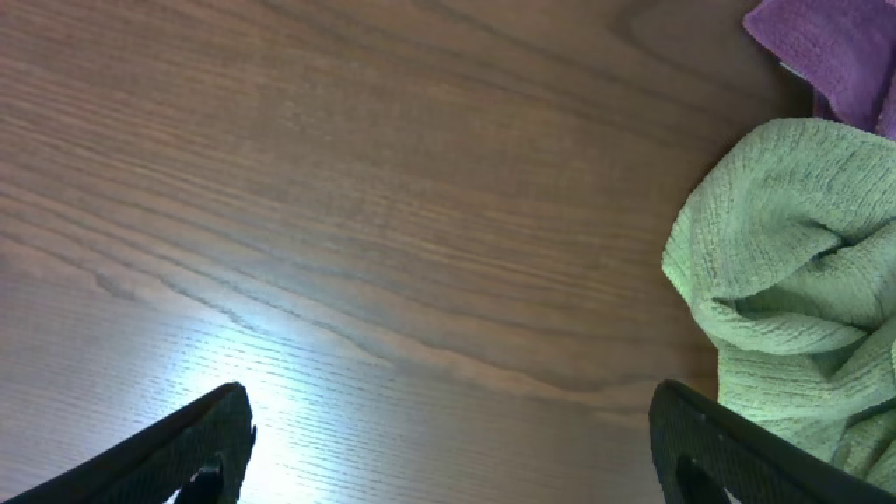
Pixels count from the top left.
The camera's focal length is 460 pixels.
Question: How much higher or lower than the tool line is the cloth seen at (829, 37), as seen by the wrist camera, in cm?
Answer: Estimate: 7.5 centimeters up.

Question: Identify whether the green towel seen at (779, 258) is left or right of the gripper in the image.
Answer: For the green towel, it's right.

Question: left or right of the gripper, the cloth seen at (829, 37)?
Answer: It's right for the cloth seen at (829, 37).

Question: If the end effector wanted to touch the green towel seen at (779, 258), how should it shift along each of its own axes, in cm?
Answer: It's 20.0 centimeters right, 4.5 centimeters down and 17.3 centimeters forward.

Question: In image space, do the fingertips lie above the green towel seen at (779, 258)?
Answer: No.

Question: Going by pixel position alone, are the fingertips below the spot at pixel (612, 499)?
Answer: No.

